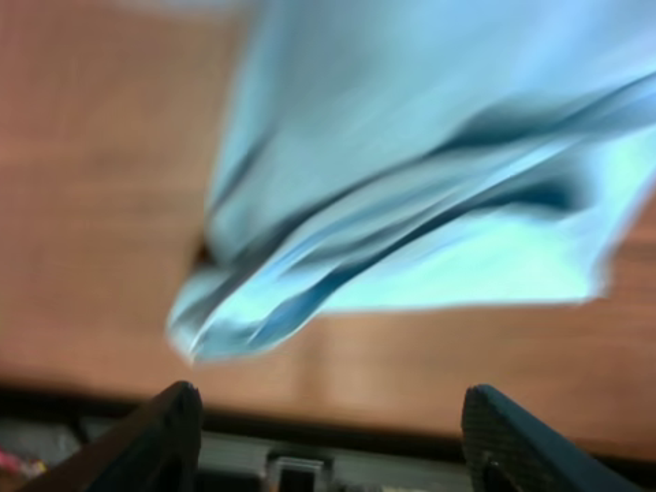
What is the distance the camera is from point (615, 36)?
12.3cm

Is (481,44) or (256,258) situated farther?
(256,258)

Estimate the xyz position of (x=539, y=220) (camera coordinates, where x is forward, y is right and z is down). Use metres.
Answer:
(0.171, 0.082, -0.010)

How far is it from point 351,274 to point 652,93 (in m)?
0.126

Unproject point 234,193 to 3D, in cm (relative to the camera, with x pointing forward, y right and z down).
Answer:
(17.4, -3.7, -2.1)

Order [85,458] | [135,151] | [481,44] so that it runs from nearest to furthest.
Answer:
[85,458]
[481,44]
[135,151]

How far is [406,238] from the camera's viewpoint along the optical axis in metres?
0.183

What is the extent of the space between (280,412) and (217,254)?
151mm

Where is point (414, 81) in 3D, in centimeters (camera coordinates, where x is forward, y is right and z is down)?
(13.7, 2.7, -5.1)

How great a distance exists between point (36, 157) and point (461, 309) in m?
0.192

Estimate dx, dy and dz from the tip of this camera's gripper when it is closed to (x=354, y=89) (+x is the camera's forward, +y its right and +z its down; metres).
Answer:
(0.046, 0.008, -0.084)

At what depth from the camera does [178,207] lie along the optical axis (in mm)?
181

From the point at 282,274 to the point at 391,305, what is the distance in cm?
5.5

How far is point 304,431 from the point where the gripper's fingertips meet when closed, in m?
0.246

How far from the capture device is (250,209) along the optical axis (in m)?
0.179

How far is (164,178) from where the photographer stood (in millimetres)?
172

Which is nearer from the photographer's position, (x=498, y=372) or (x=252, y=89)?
(x=252, y=89)

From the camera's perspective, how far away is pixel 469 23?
0.124m

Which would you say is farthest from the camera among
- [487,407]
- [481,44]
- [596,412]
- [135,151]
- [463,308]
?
[596,412]

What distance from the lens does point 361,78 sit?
5.44 inches

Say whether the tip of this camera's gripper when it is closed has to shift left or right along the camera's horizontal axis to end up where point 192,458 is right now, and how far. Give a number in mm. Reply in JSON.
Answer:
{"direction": "left", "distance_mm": 28}

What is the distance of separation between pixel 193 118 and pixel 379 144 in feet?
0.213

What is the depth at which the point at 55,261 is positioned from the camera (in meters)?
0.212

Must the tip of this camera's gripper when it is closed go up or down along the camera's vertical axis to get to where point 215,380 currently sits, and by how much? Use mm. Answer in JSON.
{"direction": "down", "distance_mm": 50}

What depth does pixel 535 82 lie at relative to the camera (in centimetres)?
13.4

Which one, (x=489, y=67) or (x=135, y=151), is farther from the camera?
(x=135, y=151)

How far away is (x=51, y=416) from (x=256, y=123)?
276 mm
